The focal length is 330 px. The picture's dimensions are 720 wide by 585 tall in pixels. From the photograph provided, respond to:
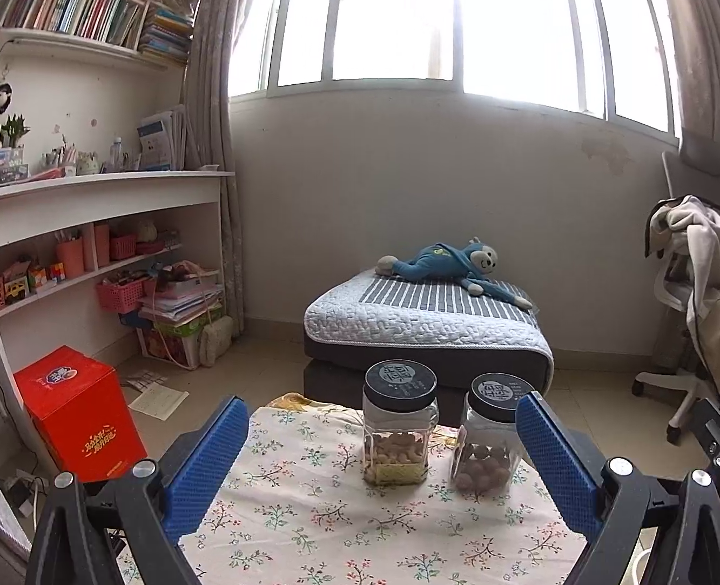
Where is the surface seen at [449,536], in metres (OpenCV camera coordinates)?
(0.108, 0.305, 0.326)

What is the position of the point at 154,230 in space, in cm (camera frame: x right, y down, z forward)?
(-80.8, -24.7, 111.8)

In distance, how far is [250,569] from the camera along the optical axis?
27.2 cm

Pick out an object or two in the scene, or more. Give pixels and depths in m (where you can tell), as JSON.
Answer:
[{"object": "floral cloth", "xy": [367, 552], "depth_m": 0.309}, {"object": "red box", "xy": [79, 412]}, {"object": "blue monkey toy", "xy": [443, 267], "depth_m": 0.956}]

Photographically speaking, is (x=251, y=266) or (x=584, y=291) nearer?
(x=584, y=291)

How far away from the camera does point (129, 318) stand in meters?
1.114

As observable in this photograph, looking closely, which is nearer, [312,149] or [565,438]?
[565,438]

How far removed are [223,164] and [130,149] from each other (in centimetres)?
45.7

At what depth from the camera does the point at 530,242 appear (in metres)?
1.127

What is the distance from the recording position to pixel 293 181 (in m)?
1.263

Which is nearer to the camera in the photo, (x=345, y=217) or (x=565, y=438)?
(x=565, y=438)

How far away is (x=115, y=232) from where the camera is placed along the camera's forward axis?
0.997 meters

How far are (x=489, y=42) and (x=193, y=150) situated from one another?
1.258 metres

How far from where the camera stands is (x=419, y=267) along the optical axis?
96.1 centimetres

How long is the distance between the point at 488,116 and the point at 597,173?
0.480 meters

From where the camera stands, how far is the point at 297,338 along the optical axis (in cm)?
143.5

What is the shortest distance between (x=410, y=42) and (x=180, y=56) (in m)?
0.967

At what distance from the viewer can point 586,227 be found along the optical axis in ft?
3.450
